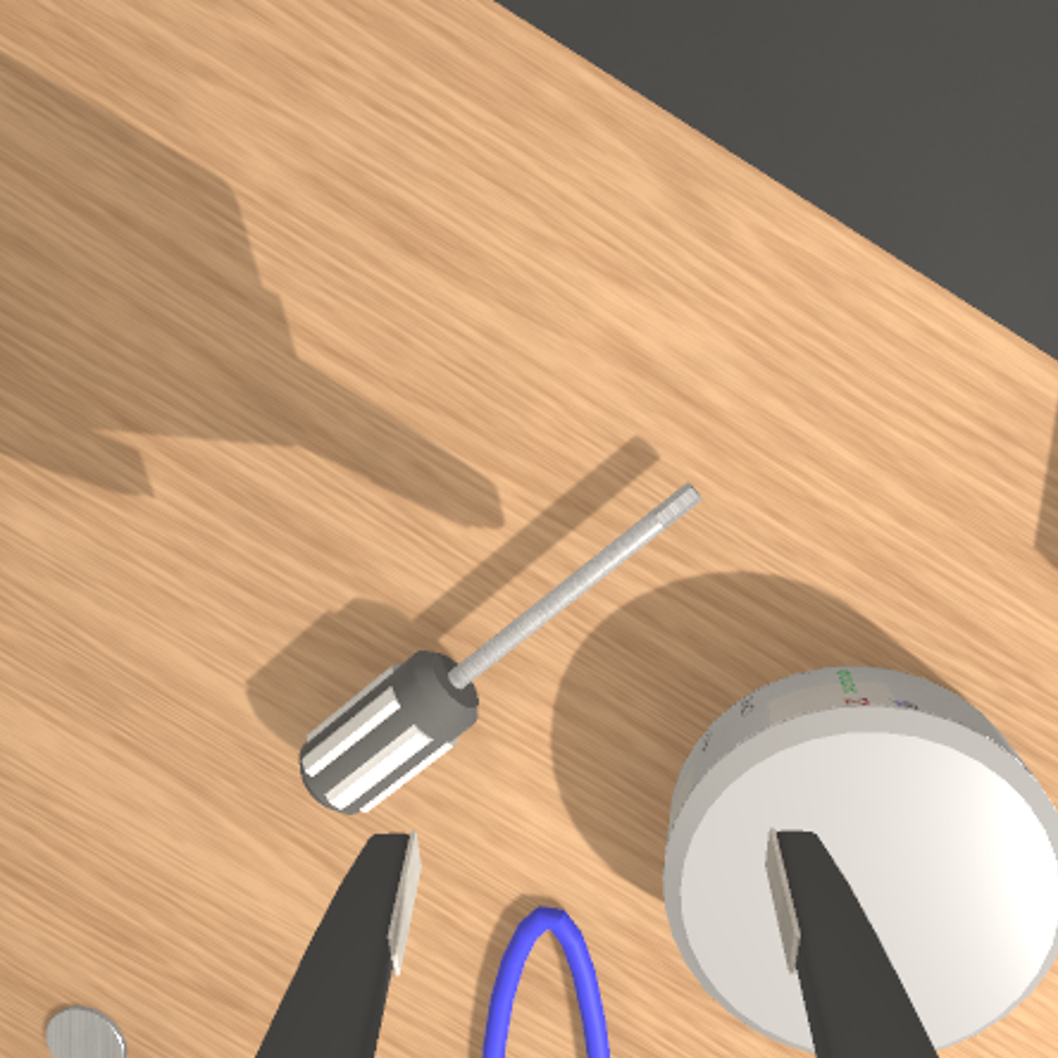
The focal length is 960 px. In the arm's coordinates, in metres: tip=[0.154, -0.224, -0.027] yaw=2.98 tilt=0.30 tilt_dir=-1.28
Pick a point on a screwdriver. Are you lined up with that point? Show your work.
Screwdriver: pixel (442, 692)
Going straight down, the gripper lands at: (631, 702)
Gap right in the picture ≈ -0.041 m
Gap up in the picture ≈ 0.009 m
Picture right, in the arm's axes = (cos(yaw), sin(yaw)) = (cos(2.98), sin(2.98)) = (-0.987, 0.161)
Picture up, in the arm's axes = (-sin(yaw), cos(yaw)) = (-0.161, -0.987)
Move = gap right * picture right + gap up * picture up = -0.041 * (-0.987, 0.161) + 0.009 * (-0.161, -0.987) = (0.039, -0.015) m
Goal = tip + move = (0.154, -0.224) + (0.039, -0.015) = (0.193, -0.239) m
Distance to move = sqrt(0.039^2 + (-0.015)^2) = 0.042 m
Lined up (within 0.02 m)? 0.042 >= 0.02, so no
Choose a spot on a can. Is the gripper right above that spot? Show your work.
Can: pixel (897, 835)
Going straight down, the gripper lands at: (631, 702)
Gap right in the picture ≈ 0.058 m
Gap up in the picture ≈ -0.014 m
Picture right, in the arm's axes = (cos(yaw), sin(yaw)) = (cos(2.98), sin(2.98)) = (-0.987, 0.161)
Picture up, in the arm's axes = (-sin(yaw), cos(yaw)) = (-0.161, -0.987)
Move = gap right * picture right + gap up * picture up = 0.058 * (-0.987, 0.161) + (-0.014) * (-0.161, -0.987) = (-0.055, 0.023) m
Goal = tip + move = (0.154, -0.224) + (-0.055, 0.023) = (0.099, -0.201) m
Distance to move = sqrt((-0.055)^2 + 0.023^2) = 0.060 m
Lined up (within 0.02 m)? 0.060 >= 0.02, so no
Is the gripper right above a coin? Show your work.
Coin: pixel (86, 1042)
Going straight down, the gripper lands at: (631, 702)
Gap right in the picture ≈ -0.163 m
Gap up in the picture ≈ -0.114 m
Picture right, in the arm's axes = (cos(yaw), sin(yaw)) = (cos(2.98), sin(2.98)) = (-0.987, 0.161)
Picture up, in the arm's axes = (-sin(yaw), cos(yaw)) = (-0.161, -0.987)
Move = gap right * picture right + gap up * picture up = -0.163 * (-0.987, 0.161) + (-0.114) * (-0.161, -0.987) = (0.179, 0.086) m
Goal = tip + move = (0.154, -0.224) + (0.179, 0.086) = (0.333, -0.138) m
Distance to move = sqrt(0.179^2 + 0.086^2) = 0.199 m
Lined up (within 0.02 m)? 0.199 >= 0.02, so no
